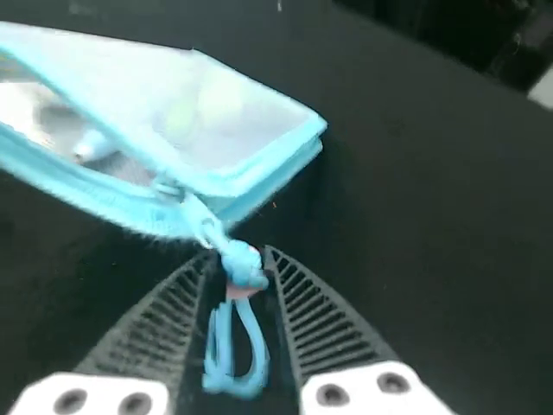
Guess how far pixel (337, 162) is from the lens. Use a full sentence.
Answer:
From the lens, pixel (337, 162) is about 298mm away.
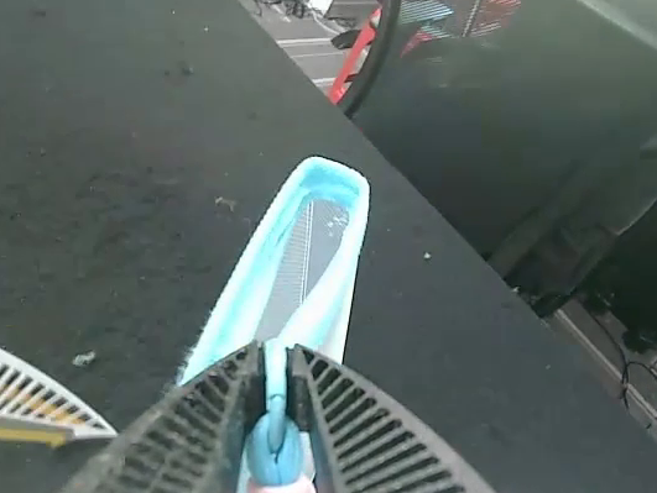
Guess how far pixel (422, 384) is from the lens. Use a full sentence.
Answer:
From the lens, pixel (422, 384) is about 420mm away.
